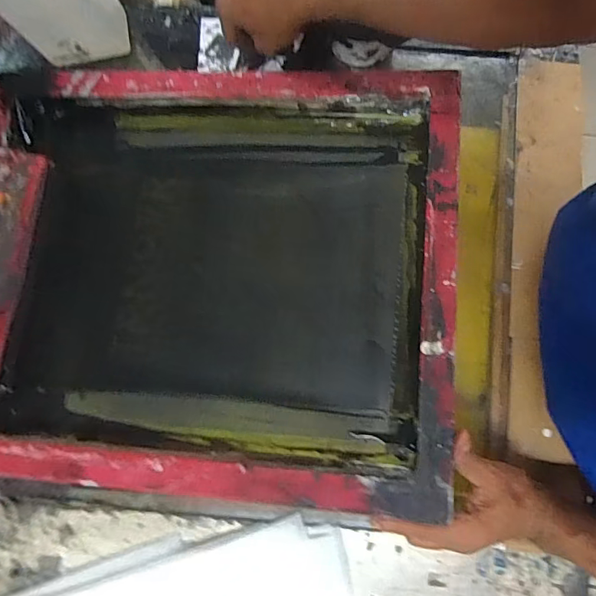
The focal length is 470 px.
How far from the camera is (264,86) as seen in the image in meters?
0.47

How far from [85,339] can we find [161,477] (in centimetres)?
16.2

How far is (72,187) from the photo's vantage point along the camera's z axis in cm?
53.5

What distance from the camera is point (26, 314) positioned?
52.2 centimetres

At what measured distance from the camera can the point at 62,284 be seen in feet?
1.71

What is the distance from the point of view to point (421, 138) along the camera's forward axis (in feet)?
1.48

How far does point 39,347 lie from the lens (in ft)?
1.69

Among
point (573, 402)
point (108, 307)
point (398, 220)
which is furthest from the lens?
point (108, 307)

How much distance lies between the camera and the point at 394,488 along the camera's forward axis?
1.296 feet

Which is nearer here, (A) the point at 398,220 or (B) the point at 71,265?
(A) the point at 398,220

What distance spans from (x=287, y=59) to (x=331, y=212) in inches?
8.49

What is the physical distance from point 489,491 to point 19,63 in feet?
2.27

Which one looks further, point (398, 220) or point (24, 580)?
point (24, 580)

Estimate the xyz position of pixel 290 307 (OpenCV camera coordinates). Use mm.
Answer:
(-4, 7, 465)

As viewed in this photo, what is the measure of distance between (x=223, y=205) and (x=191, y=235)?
46 millimetres

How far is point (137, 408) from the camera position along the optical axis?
490 mm

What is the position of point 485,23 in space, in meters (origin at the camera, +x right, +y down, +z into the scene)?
(0.160, -0.235, 0.357)

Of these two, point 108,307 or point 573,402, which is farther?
point 108,307

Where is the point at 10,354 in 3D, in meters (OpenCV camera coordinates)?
(-0.280, 0.051, 0.516)

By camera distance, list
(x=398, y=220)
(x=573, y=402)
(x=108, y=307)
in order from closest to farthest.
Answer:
(x=573, y=402) < (x=398, y=220) < (x=108, y=307)

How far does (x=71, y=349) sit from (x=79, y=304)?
0.05 metres

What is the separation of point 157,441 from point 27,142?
357mm

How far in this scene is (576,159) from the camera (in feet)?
1.58
